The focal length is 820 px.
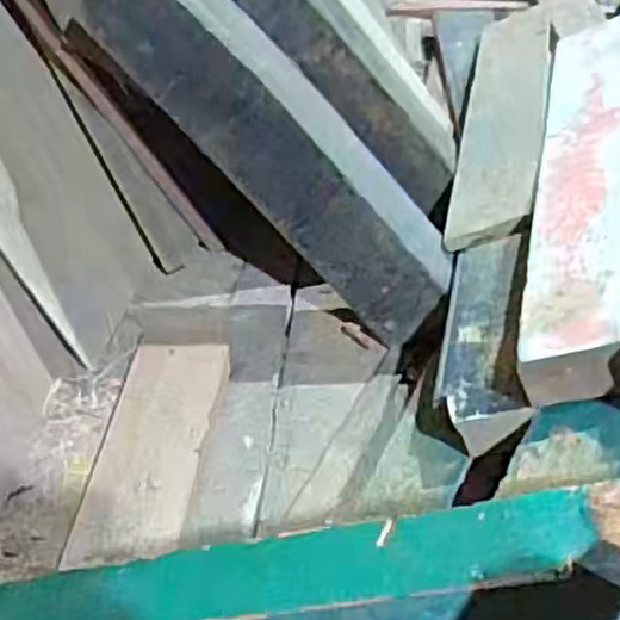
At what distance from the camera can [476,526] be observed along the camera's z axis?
1.510ft

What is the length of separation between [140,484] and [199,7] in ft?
1.515

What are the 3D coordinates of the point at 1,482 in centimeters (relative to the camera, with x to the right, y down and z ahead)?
(-30.7, 17.2, 81.1)

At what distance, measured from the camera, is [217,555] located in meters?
0.519

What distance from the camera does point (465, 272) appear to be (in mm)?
878

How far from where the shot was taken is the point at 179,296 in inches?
41.80

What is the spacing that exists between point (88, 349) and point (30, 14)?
367 millimetres

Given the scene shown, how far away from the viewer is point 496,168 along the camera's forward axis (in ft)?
3.220

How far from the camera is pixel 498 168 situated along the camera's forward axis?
976 mm

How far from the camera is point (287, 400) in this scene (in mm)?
914

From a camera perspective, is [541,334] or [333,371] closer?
[541,334]

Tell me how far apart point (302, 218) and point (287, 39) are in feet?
0.758

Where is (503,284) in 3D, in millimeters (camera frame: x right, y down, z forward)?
(195, -26, 824)

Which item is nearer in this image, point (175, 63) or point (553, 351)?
point (553, 351)

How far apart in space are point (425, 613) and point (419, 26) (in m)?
1.284

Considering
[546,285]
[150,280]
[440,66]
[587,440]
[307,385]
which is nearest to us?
[587,440]

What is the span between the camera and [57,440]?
871 mm

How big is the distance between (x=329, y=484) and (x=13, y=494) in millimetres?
319

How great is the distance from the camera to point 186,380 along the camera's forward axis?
87.1cm

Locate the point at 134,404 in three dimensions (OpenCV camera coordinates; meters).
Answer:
(-0.180, 0.097, 0.836)

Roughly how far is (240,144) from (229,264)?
0.274m

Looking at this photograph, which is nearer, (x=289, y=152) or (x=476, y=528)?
(x=476, y=528)

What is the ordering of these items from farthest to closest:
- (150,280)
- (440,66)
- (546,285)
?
(440,66)
(150,280)
(546,285)
